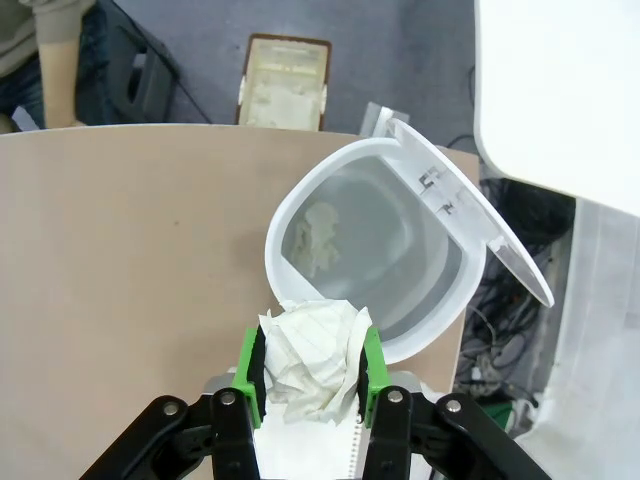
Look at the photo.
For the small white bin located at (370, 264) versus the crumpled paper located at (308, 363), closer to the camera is the crumpled paper.
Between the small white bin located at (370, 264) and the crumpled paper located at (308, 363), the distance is 21.7 cm.
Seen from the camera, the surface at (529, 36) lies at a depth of 35.9 cm.
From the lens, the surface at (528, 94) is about 36.5 cm away.
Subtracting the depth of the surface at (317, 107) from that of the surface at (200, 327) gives -70.9 cm.
